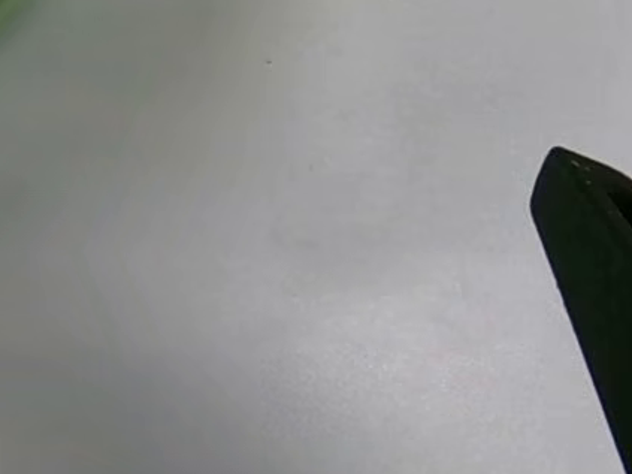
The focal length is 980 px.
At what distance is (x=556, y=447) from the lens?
10.37 inches

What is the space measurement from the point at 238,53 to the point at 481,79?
0.058 meters

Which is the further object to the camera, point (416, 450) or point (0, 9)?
point (416, 450)

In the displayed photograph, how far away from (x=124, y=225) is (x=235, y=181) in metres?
0.029

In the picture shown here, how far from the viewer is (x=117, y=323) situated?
23.8 centimetres

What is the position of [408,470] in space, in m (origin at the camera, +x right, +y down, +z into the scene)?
(0.021, 0.059, 0.258)

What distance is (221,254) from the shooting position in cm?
24.1

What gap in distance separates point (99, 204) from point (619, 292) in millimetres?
144

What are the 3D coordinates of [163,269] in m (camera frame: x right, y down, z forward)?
(-0.038, 0.008, 0.239)

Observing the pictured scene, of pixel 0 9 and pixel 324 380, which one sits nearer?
pixel 0 9

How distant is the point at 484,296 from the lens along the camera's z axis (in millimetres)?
254

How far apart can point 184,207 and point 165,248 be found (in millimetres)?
11

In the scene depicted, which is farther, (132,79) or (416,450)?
(416,450)

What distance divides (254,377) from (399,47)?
8.7 cm

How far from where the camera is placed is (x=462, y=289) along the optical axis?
0.831ft

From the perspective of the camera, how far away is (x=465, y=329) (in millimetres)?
255

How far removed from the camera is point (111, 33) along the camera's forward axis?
0.228 m

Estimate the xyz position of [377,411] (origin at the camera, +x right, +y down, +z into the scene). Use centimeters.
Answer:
(1.4, 4.4, 25.4)

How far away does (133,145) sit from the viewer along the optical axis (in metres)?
0.233

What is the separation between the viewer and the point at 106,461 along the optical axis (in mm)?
243

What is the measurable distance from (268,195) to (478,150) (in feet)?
0.168
